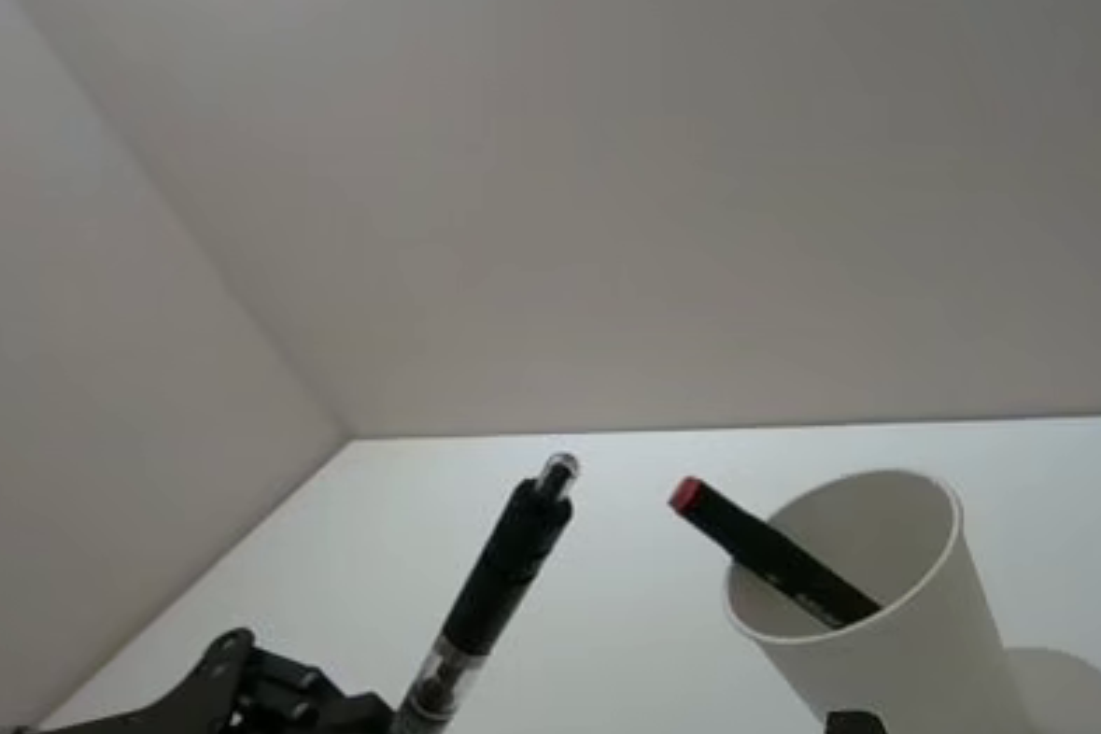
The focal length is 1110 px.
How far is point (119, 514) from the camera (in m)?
0.963
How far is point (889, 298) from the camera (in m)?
0.583
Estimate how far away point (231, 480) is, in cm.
102.6
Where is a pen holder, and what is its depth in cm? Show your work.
Position in the image: (923, 662)
Edges: (822, 717), (975, 578)
Size in pixels = √((975 - 822)² + (717 - 578)²) = 207 px
Real size ≈ 6.9 cm
Depth = focal length × real size / size in pixels = 1110 × 6.9 / 207 = 37.0 cm
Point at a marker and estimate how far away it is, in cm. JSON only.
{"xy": [755, 544], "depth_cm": 40.0}
